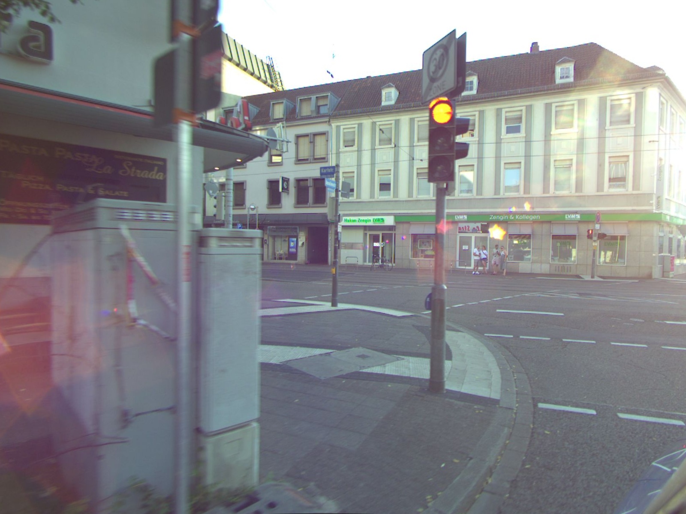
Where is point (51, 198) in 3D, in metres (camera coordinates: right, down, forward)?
(-3.55, -0.68, 5.01)

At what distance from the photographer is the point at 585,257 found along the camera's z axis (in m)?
26.7

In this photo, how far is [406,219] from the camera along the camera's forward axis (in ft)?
101

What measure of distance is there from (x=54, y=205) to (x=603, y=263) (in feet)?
94.1

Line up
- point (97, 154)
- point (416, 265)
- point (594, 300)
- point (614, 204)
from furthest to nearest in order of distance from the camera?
point (416, 265) > point (614, 204) > point (594, 300) > point (97, 154)

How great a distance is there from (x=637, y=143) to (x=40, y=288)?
3073 cm

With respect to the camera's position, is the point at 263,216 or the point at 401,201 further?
the point at 263,216

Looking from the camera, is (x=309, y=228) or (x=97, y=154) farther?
(x=309, y=228)

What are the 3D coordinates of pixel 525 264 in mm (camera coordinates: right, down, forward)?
(11735, 479, 28014)

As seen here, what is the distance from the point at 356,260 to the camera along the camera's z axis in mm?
32422

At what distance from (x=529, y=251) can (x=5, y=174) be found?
28.1 meters

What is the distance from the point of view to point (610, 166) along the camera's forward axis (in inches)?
1030

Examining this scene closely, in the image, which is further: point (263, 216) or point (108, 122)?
point (263, 216)

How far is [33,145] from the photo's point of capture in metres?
4.87

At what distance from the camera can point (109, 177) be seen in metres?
5.43

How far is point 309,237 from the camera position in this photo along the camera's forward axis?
34.7m

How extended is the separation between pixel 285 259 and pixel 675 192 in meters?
27.5

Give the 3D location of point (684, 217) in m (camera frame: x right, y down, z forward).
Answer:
(21.61, -2.43, 28.02)

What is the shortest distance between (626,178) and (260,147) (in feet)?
91.6

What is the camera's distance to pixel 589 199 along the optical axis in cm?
2662

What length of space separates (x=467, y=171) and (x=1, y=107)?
29.0 m

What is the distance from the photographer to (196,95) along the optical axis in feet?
5.82

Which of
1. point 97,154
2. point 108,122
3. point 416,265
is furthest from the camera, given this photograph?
point 416,265
